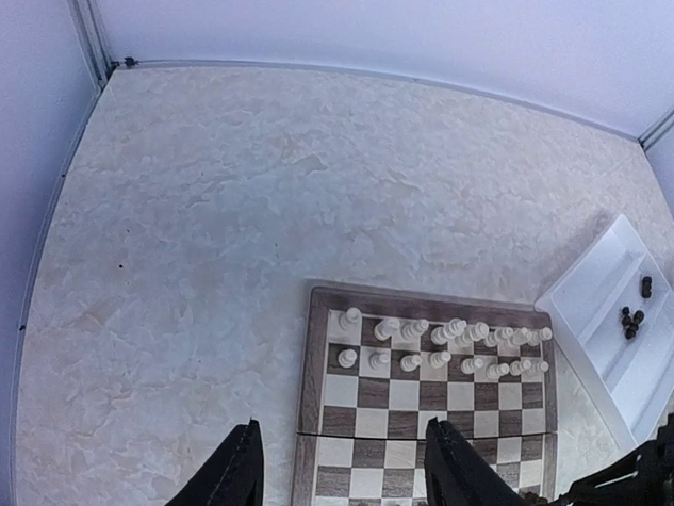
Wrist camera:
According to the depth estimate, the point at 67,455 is 276 millimeters from the camera.
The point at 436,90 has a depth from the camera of 573 millimeters.
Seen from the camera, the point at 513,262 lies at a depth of 455 millimeters.
